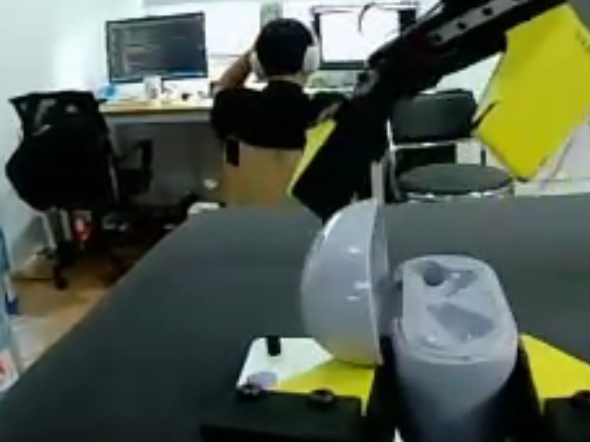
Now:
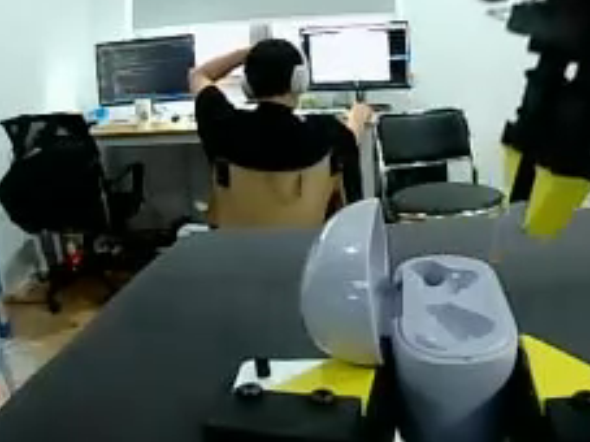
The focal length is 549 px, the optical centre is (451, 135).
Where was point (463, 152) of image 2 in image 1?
[472, 133]
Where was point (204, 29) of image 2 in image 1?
[215, 7]
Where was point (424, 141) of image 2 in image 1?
[433, 122]
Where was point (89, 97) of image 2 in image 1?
[99, 74]
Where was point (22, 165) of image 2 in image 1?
[31, 142]
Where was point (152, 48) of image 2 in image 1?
[162, 25]
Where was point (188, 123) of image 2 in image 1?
[198, 101]
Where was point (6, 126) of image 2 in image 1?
[16, 103]
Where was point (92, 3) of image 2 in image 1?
out of view
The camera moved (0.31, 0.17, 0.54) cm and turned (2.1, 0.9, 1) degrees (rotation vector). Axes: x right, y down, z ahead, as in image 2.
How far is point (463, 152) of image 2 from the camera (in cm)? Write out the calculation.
Match in image 1: (472, 133)
Lens distortion: small
Corrected for the turn = (472, 133) rotated by (-2.1, -0.9, -1) degrees = (464, 153)
Shift in x = 464 − 463 = 1 px, too small to triangulate
Estimated depth ≈ 178.2 cm
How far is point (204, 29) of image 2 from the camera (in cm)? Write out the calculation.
Match in image 1: (215, 7)
Lens distortion: too large to triangulate
Estimated depth ≈ 269.3 cm
